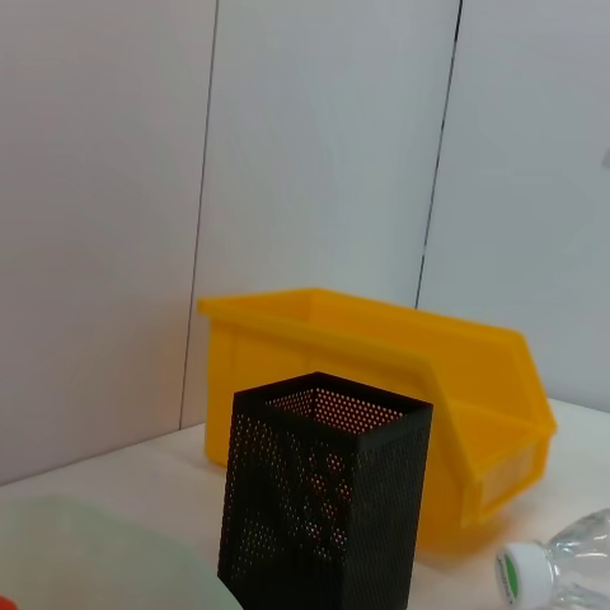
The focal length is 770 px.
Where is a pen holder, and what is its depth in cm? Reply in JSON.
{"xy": [324, 503], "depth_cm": 33.4}
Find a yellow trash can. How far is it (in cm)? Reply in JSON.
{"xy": [411, 369], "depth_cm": 43.5}
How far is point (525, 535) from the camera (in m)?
0.50
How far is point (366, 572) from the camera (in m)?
0.35
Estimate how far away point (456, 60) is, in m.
0.88
